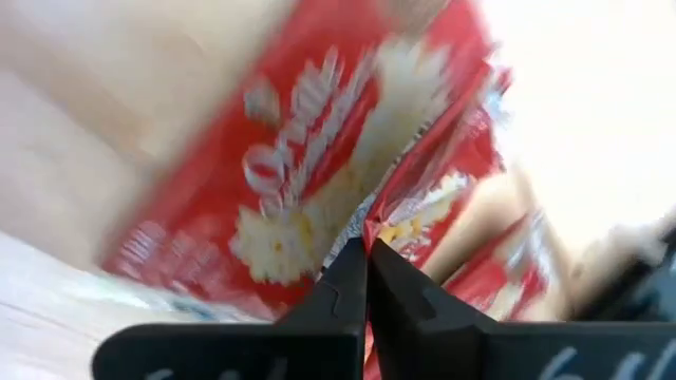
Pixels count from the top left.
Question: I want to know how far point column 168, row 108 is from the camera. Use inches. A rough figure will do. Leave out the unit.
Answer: 4

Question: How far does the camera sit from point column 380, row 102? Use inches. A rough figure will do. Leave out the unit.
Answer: 5

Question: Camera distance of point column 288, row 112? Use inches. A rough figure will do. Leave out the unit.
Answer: 5

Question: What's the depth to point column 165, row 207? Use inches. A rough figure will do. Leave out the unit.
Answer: 5

